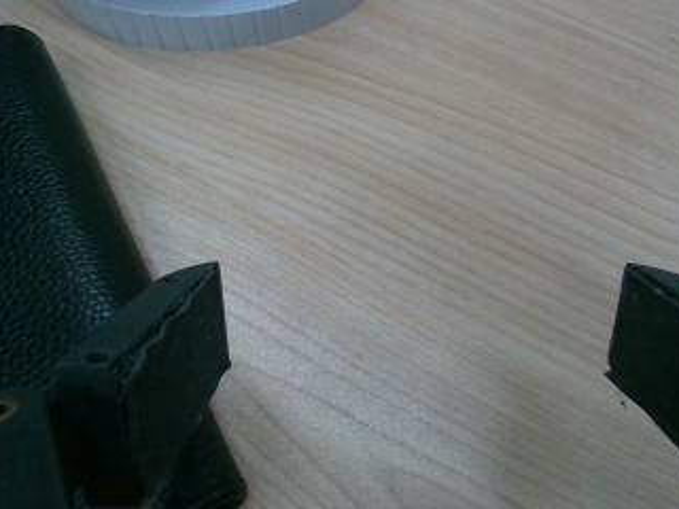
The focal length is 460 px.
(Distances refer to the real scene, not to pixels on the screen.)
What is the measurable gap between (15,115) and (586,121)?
198 millimetres

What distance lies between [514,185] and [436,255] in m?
0.041

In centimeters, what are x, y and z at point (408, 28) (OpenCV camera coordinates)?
(3.1, -10.1, 20.4)

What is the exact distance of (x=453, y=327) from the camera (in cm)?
13.0

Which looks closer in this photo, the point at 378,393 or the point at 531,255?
the point at 378,393

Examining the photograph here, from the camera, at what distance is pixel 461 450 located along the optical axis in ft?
0.370

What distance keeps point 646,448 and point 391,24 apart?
0.617ft

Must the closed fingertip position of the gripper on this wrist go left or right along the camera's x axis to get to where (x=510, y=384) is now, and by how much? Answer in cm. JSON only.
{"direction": "right", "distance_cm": 2.8}

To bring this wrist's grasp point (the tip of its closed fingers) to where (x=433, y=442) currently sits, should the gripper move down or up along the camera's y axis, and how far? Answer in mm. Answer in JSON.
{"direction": "down", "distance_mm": 41}

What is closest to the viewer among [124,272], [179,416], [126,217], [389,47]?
[179,416]

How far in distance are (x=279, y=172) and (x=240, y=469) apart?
3.68 inches

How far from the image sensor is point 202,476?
0.092 meters

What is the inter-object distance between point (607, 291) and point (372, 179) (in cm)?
8.3

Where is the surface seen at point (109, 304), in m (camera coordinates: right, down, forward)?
(-0.057, 0.012, 0.118)

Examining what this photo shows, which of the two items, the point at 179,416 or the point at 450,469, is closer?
the point at 179,416

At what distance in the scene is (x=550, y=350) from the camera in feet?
0.409

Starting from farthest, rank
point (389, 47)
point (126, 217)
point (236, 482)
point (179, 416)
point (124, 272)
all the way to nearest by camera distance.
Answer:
1. point (389, 47)
2. point (126, 217)
3. point (124, 272)
4. point (236, 482)
5. point (179, 416)

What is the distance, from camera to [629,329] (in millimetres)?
83

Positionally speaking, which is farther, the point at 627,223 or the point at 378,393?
the point at 627,223

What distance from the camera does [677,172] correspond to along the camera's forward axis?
157 millimetres

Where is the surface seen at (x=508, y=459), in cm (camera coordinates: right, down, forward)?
(4.2, 5.1, 11.1)

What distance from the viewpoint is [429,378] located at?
122 mm

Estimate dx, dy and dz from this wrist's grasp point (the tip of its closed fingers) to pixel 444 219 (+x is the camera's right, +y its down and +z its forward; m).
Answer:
(0.016, -0.018, 0.038)

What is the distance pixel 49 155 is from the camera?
0.143 m

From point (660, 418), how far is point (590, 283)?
6.6cm

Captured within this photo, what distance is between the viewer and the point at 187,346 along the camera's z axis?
0.254 ft

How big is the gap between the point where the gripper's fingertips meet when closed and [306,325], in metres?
0.036
